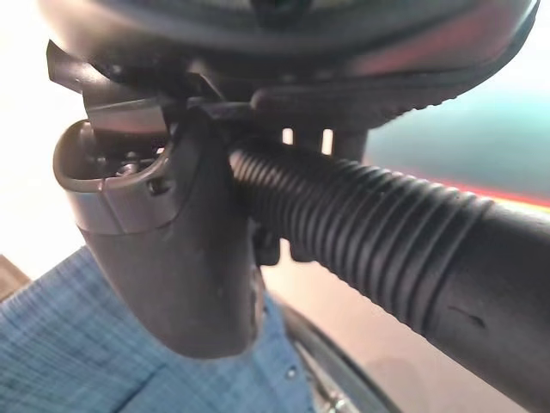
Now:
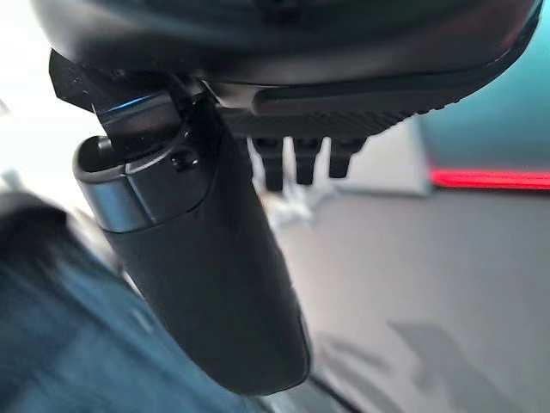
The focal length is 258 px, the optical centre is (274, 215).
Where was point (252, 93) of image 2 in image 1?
on the gripper
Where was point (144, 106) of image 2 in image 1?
on the gripper
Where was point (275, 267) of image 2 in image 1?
on the gripper
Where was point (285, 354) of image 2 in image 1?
on the gripper
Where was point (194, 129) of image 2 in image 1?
on the gripper
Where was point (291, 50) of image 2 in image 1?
on the gripper
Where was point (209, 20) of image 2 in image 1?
on the gripper
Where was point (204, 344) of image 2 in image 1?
on the gripper
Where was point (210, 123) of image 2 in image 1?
on the gripper
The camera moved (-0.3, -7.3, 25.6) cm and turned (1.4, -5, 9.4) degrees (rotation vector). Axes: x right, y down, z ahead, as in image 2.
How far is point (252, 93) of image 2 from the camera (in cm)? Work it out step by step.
Match in image 1: it moves with the camera, so can't triangulate
Depth ≈ 5.6 cm
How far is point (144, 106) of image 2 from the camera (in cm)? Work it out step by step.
Match in image 1: it moves with the camera, so can't triangulate
Depth ≈ 5.7 cm
